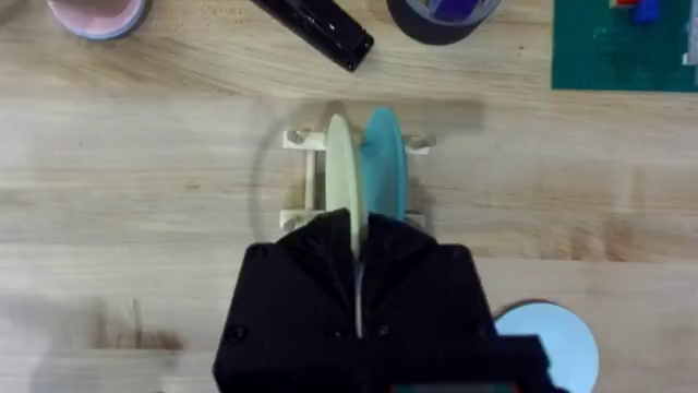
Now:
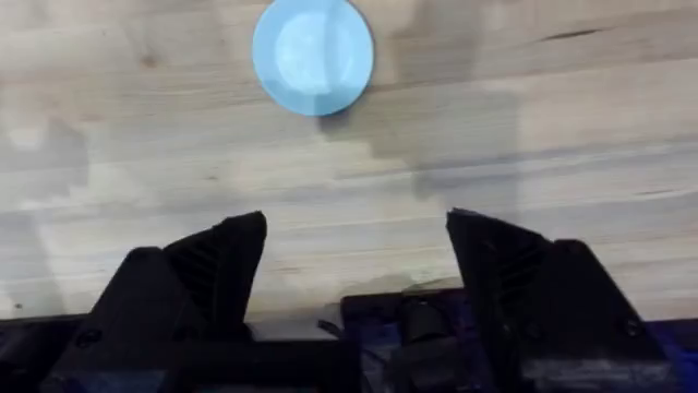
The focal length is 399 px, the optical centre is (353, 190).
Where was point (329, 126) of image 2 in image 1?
out of view
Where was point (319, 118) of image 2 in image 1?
out of view
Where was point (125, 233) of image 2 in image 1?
out of view
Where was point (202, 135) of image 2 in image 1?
out of view
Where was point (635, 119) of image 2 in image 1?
out of view
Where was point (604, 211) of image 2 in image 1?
out of view
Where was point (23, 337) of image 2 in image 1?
out of view
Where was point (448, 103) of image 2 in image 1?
out of view
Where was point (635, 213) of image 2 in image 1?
out of view
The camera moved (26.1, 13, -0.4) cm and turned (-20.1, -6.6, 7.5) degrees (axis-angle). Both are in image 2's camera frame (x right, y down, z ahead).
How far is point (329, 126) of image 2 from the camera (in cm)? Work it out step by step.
Same point in image 1: out of view, so can't triangulate
Depth by eye ≈ 41.1 cm
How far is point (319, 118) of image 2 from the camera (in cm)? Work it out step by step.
Same point in image 1: out of view, so can't triangulate
Depth by eye ≈ 40.8 cm
